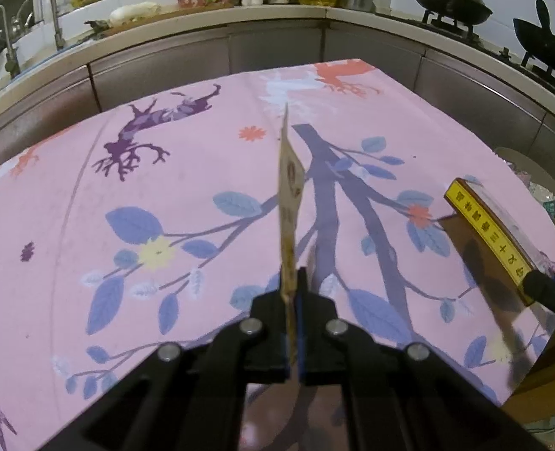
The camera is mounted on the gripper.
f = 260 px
**What is the distance between the camera and the spot at pixel column 278, row 424?**
12.4cm

**what is distance of the spot at pixel column 219, row 246 to the camera**
19.5cm

**Tell me how far into the scene the spot at pixel column 484, row 184 sits, measured from the camera.**
24.4cm

